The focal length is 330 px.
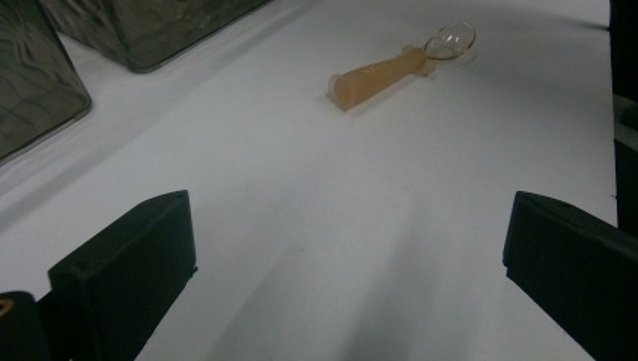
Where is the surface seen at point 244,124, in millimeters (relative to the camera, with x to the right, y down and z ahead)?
(-40, -30, 176)

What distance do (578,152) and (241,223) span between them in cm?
19.6

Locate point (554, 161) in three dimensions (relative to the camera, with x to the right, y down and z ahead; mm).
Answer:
(134, -10, 183)

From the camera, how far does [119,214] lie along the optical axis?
0.136m

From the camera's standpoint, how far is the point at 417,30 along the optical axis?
10.45 inches

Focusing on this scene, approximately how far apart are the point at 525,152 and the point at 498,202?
0.153ft

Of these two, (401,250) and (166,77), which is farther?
(166,77)

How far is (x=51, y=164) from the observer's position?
0.148 m

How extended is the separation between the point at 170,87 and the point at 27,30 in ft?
0.216

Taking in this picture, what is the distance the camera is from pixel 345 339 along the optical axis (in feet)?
0.376

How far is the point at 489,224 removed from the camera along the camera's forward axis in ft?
0.498

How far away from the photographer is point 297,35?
0.241 metres

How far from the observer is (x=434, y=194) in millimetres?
160

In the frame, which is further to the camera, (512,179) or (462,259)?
(512,179)

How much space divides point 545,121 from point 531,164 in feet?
0.153

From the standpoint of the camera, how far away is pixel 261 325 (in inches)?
4.51

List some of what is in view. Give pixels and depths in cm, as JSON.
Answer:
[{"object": "bare table", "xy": [316, 226], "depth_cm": 14.2}]

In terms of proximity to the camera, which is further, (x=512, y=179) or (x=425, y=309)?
(x=512, y=179)
